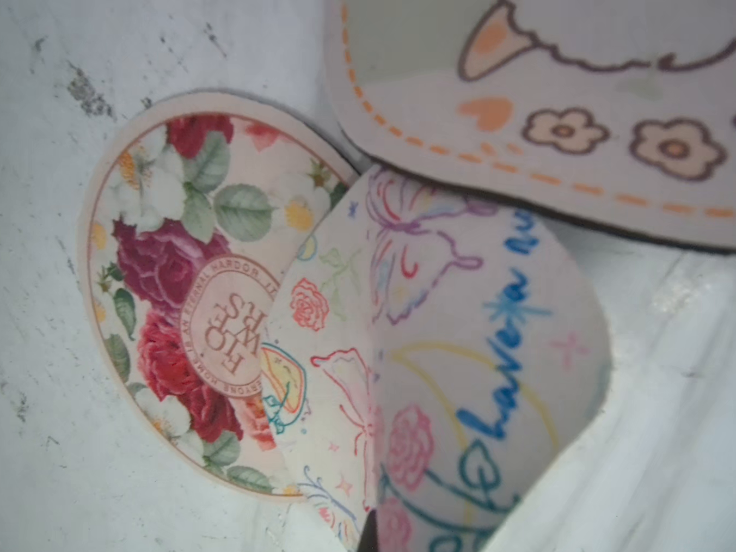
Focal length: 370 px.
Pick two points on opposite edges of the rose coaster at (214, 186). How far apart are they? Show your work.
Actual span: about 17.0 cm
Opposite edges: (173, 446), (236, 97)
Apparent span = sqrt((236 - 173)^2 + (446 - 97)^2) = 355 px
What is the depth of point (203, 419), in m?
0.192
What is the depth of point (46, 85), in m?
0.164
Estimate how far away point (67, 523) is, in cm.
26.4
